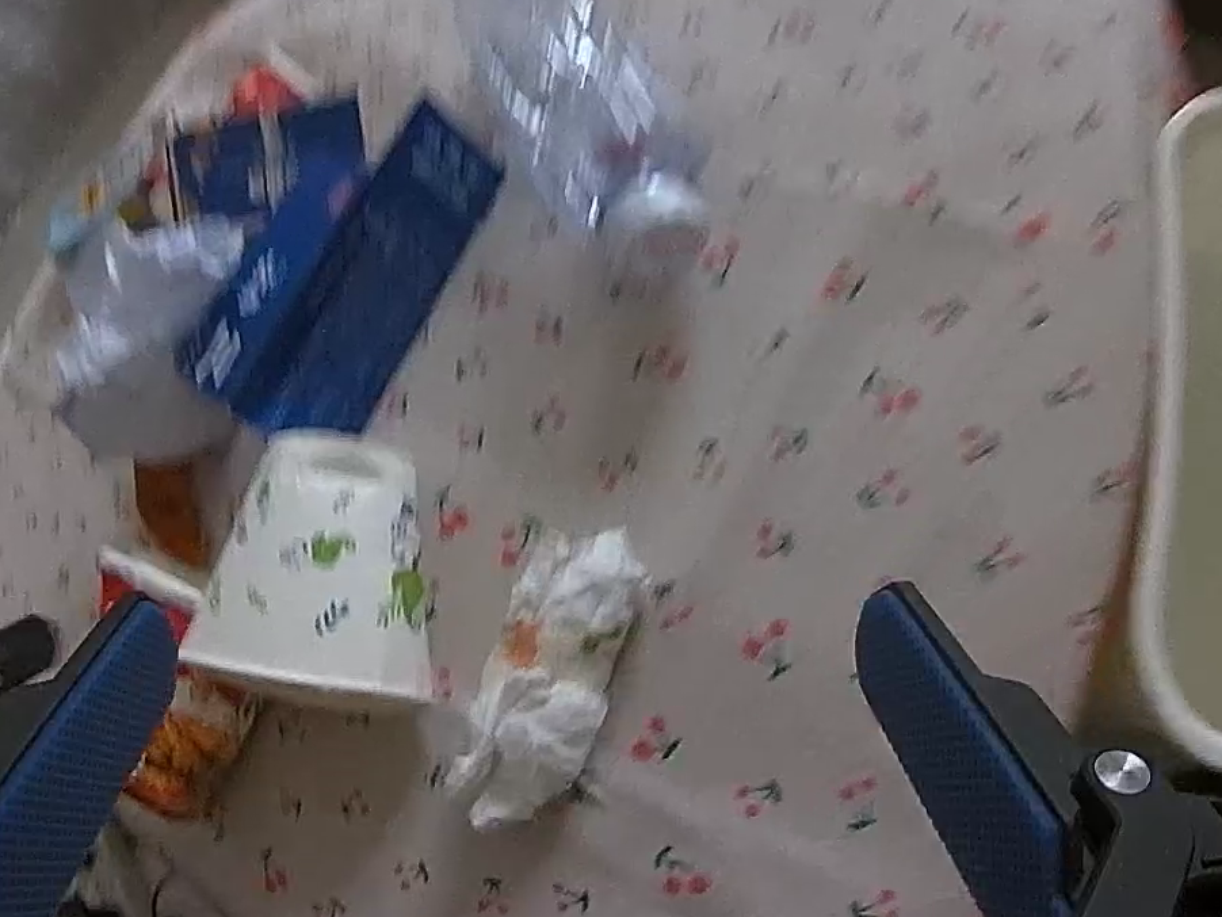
[request] In the camera image, which one lacks the other on its right side: the crumpled tissue at pixel x=556, y=675 or the upturned paper cup at pixel x=317, y=580?
(A) the upturned paper cup
(B) the crumpled tissue
[reply] B
[request] If something struck the cherry-print cloth at pixel x=874, y=419 on its left as seen in the photo, would the cherry-print cloth at pixel x=874, y=419 move toward the edge or the middle of the frame?
(A) the edge
(B) the middle
[reply] A
[request] From this camera angle, which side of the upturned paper cup at pixel x=317, y=580 should you search to find the crumpled tissue at pixel x=556, y=675: right or left?
(A) right
(B) left
[reply] A
